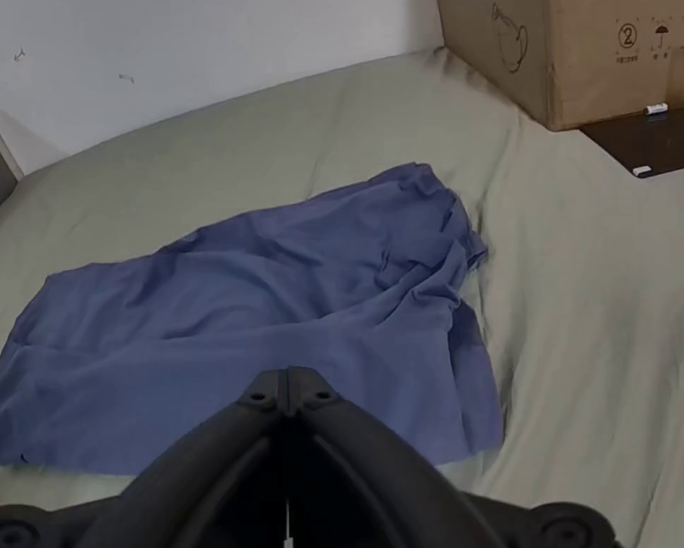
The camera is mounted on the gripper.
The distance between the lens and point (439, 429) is 0.283 m.
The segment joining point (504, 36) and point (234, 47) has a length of 0.712 m.
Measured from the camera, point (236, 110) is 0.932 m away.
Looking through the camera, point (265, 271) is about 0.435 m away.
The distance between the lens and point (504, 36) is 0.605 m.
